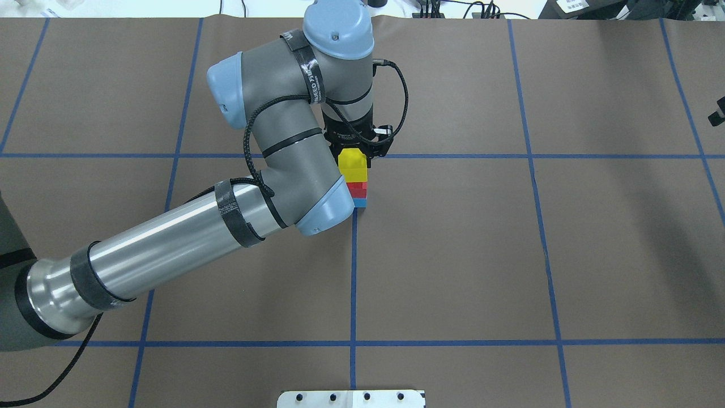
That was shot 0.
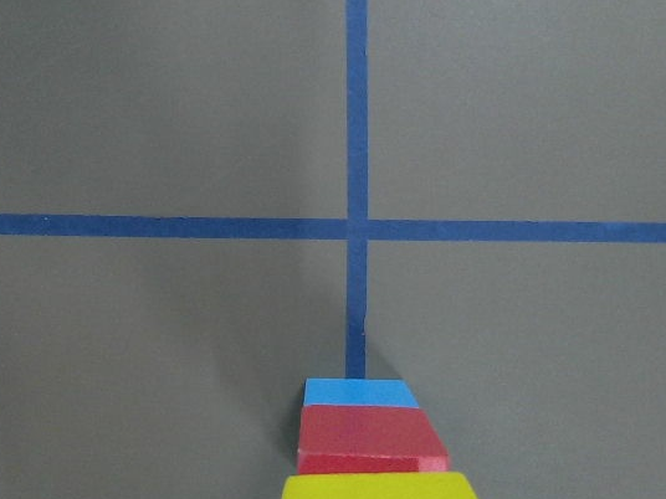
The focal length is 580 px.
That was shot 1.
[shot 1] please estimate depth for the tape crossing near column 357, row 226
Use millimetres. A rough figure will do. 279
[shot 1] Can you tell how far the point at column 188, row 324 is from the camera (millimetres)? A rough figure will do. 279
